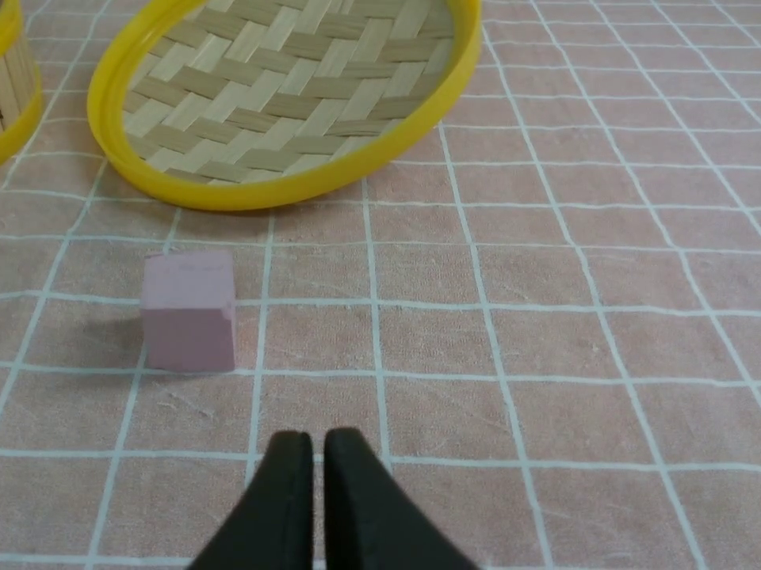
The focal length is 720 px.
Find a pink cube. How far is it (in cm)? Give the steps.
Location: (188, 295)
Opposite edges: (187, 252), (187, 371)
Size in pixels = 371 - 252 = 119 px
Actual size: about 4.7 cm
Distance = focal length * actual size / size in pixels = 720 * 4.7 / 119 = 28.4 cm
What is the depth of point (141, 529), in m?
0.236
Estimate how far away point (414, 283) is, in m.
0.323
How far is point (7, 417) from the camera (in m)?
0.270
